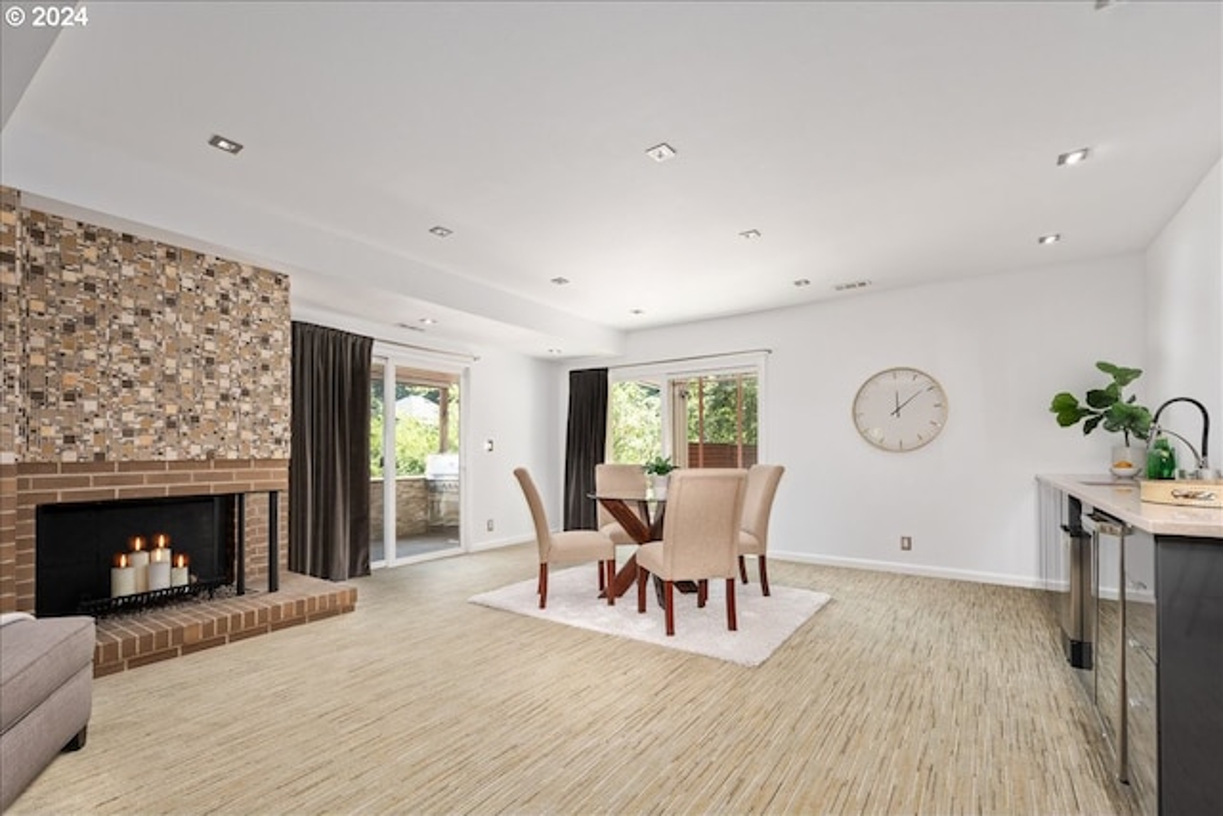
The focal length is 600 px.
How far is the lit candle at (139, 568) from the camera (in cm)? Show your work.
Opposite edges: (139, 535), (139, 593)
Physical size: about 33.4 cm
Size in pixels = 593 - 535 = 58 px
Depth = focal length * physical size / size in pixels = 600 * 33.4 / 58 = 345.5 cm
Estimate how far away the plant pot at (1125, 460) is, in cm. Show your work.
Opposite edges: (1110, 462), (1145, 462)
Physical size: about 24.8 cm
Size in pixels = 1145 - 1110 = 35 px
Depth = focal length * physical size / size in pixels = 600 * 24.8 / 35 = 425.1 cm
